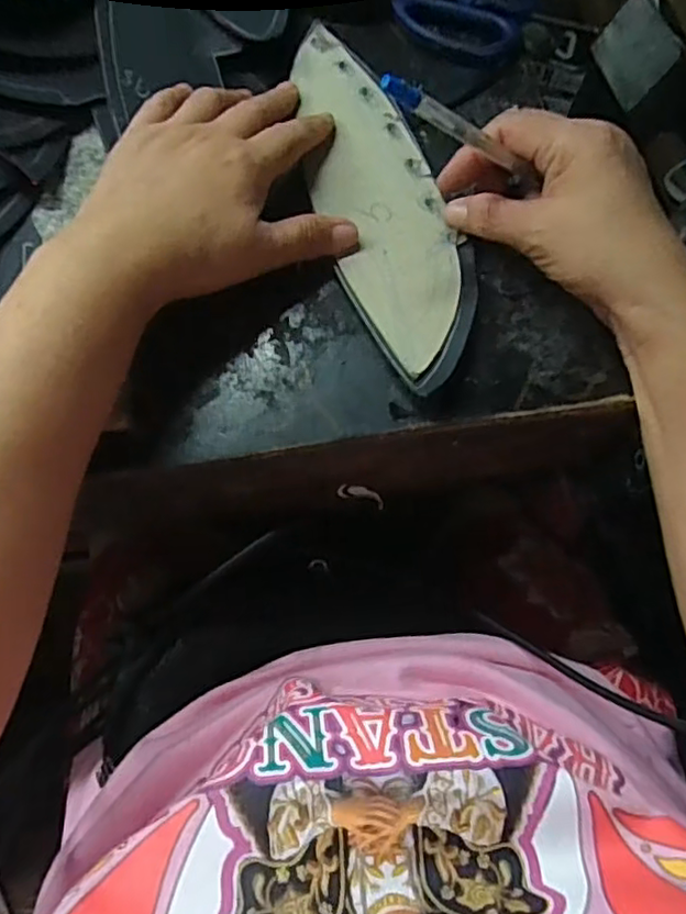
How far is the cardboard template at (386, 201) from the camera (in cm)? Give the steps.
Endpoints: (314, 24), (433, 360)
Actual size ≈ 18.6 cm
Size in pixels = sqrt((433 - 314)^2 + (360 - 24)^2) = 356 px
Focal length ≈ 670 px
Distance = focal length * actual size / size in pixels = 670 * 18.6 / 356 = 35.0 cm
